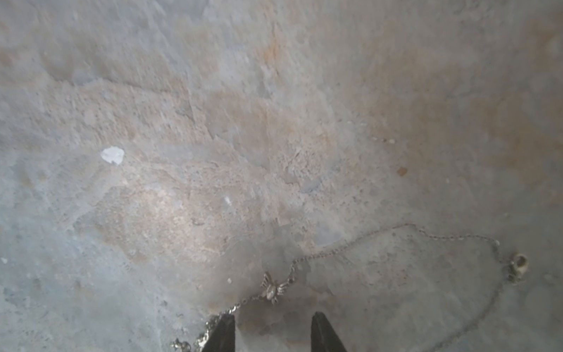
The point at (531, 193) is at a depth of 10 cm.
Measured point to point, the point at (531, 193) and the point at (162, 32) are 16 cm apart.
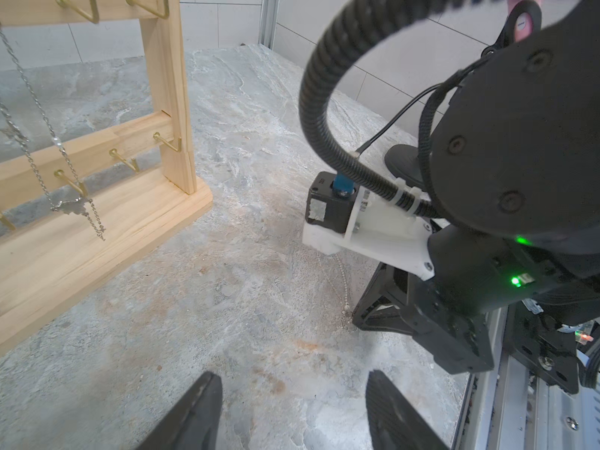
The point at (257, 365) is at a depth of 20 cm.
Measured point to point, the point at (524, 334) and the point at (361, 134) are 38 cm apart.
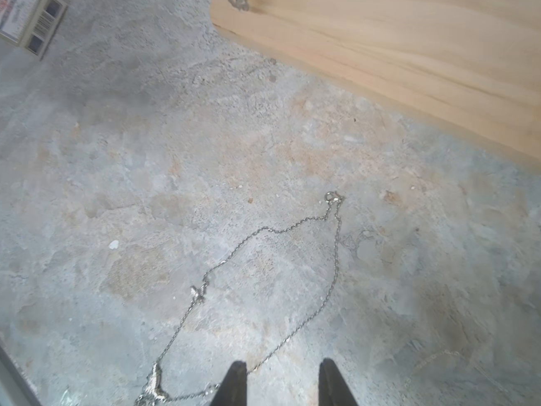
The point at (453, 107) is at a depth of 15 cm.
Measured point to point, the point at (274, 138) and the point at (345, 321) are 12 cm apart.
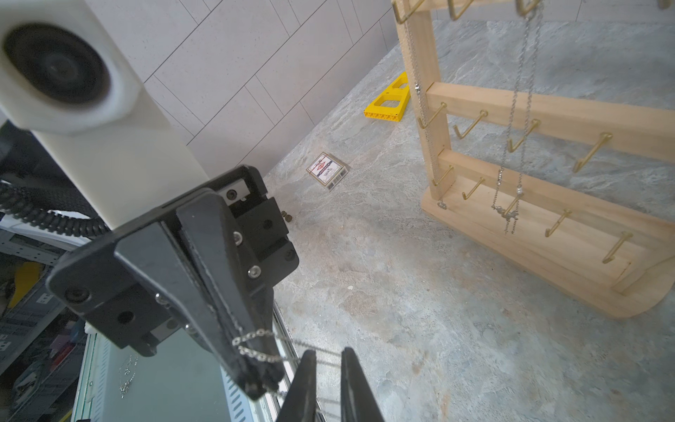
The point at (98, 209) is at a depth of 11 cm.
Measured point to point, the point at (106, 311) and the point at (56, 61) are 10 cm apart.
